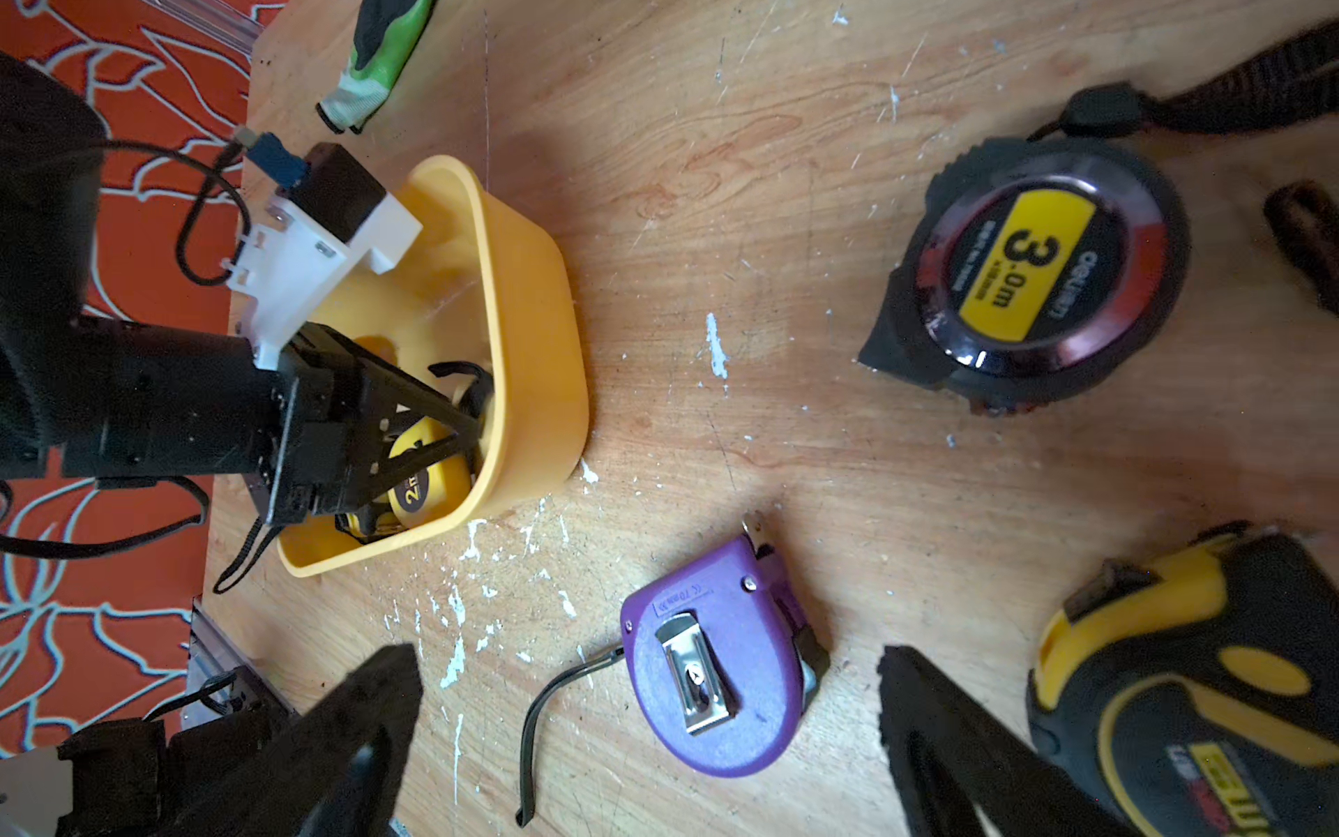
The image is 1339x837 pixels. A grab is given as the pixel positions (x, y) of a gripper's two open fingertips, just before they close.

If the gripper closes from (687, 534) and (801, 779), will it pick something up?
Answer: Yes

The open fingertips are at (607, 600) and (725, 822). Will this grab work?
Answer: No

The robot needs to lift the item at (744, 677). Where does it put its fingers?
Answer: [[671, 538], [812, 774]]

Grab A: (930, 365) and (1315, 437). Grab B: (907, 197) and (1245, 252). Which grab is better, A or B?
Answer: B

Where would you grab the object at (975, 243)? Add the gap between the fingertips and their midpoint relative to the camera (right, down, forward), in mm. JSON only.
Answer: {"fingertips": [[878, 269], [1202, 349]], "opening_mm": 79, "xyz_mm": [105, -29, 136]}

